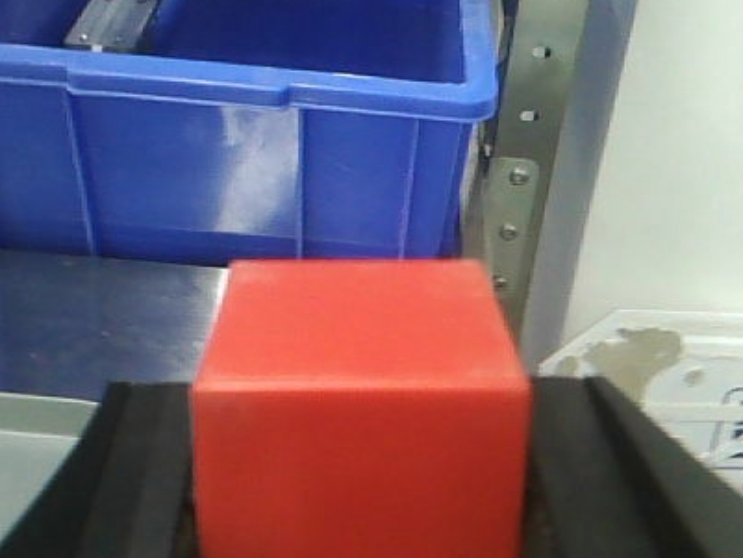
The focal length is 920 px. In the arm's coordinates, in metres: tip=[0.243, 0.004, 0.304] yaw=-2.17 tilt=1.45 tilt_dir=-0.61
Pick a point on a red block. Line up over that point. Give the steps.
Red block: at (364, 408)
Spot straight below the gripper: (353, 424)
Offset right in the image ≈ -0.001 m
Offset up in the image ≈ -0.022 m
Image right, in the arm's axes = (cos(yaw), sin(yaw)) = (cos(-2.17), sin(-2.17)) = (-0.564, -0.826)
Image up, in the arm's axes = (-sin(yaw), cos(yaw)) = (0.826, -0.564)
Move = offset right × image right + offset up × image up = -0.001 × (-0.564, -0.826) + (-0.022) × (0.826, -0.564) = (-0.018, 0.013) m
Target = tip + move = (0.243, 0.004) + (-0.018, 0.013) = (0.225, 0.017) m
Length of the move = √((-0.018)² + 0.013²) = 0.022 m
Lined up to begin with (within 0.02 m)? 0.022 ≥ 0.02, so no
